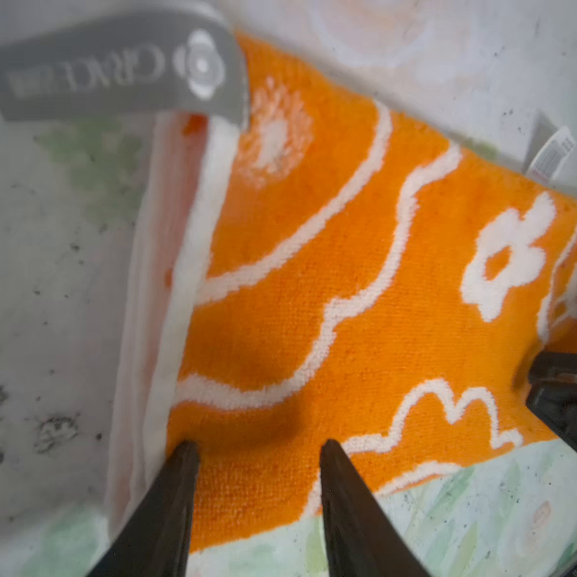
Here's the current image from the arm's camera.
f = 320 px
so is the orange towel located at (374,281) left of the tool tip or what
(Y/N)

N

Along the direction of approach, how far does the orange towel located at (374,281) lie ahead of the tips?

Close to 0.03 m.

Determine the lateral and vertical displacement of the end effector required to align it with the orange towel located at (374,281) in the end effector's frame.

To center the orange towel located at (374,281) on the tool axis, the gripper moves 0.04 m right and 0.04 m up.

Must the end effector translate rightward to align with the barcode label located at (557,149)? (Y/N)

Y

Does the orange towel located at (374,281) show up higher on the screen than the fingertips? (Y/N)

Y.

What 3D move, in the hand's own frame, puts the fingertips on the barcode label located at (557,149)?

It's 0.16 m right, 0.07 m up and 0.12 m forward.

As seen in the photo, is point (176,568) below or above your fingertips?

In the photo, point (176,568) is below the fingertips.

